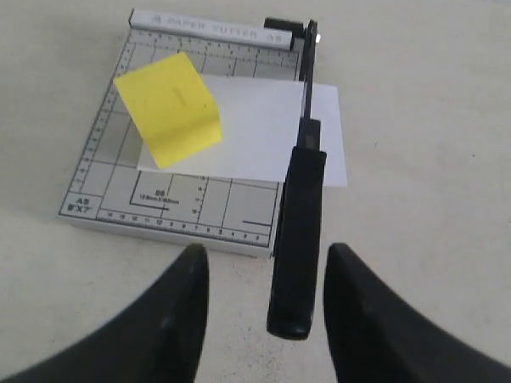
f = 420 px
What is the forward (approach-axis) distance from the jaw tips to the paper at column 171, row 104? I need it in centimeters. 21.4 cm
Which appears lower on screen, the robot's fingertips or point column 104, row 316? point column 104, row 316
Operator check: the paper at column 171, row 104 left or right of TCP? left
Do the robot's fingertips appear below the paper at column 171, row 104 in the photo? yes
